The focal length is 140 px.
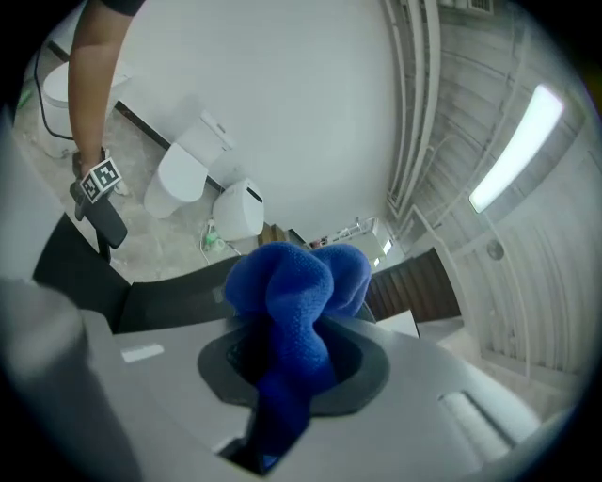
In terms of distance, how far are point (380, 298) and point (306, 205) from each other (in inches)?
113.87

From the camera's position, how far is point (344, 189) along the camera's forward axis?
7.475 ft

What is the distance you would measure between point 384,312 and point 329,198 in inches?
116.63

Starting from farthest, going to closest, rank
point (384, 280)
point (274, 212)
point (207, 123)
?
point (384, 280) → point (274, 212) → point (207, 123)

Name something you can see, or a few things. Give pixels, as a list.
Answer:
- cloth (298, 281)

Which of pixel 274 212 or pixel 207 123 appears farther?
pixel 274 212

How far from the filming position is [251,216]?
139.8cm

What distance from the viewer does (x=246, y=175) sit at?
64.95 inches

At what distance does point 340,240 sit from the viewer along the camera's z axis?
13.814 ft

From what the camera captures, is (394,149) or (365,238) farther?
(365,238)

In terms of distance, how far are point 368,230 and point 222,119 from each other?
417.9cm

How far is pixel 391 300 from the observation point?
9.143 ft

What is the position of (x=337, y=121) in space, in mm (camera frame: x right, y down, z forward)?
(419, -1295, 1283)

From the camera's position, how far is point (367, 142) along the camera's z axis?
1.56 m

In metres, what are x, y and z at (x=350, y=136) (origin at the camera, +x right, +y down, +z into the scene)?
(0.622, -1.256, 1.457)

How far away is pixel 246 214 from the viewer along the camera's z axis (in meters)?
1.32

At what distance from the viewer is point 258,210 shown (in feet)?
5.06

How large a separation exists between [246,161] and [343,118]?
3.952 ft
